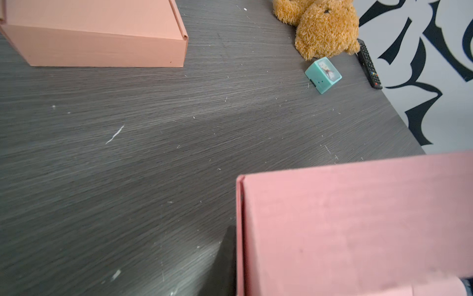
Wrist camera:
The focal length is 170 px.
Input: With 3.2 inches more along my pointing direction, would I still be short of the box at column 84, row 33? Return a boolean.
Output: True
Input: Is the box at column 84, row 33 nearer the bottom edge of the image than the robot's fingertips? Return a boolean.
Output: False.
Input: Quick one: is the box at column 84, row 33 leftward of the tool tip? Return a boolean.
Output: True
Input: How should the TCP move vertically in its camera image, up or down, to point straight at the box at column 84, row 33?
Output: The gripper, to aim squarely at the box at column 84, row 33, must move in the image up.
